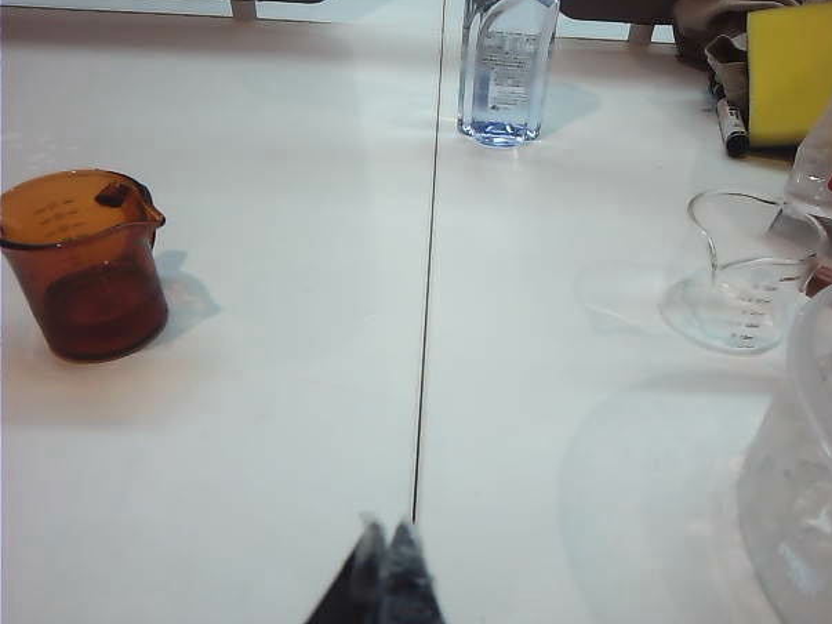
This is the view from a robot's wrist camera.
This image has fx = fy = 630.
Looking through the wrist camera, on which side of the gripper would you find the amber cup: left or right?
A) right B) left
Answer: B)
Relative to the bottle at 511,15, does the amber cup belong to the background or the foreground of the shot?
A) the background B) the foreground
Answer: B)
Looking at this photo, which side of the bottle at 511,15 holds the amber cup, right or left?
A) left B) right
Answer: A)
Suppose we store range-from-camera for the bottle at 511,15 and the amber cup. Which gets the minimum of the two ranges, the amber cup or the bottle at 511,15?
A) the amber cup B) the bottle
Answer: A)
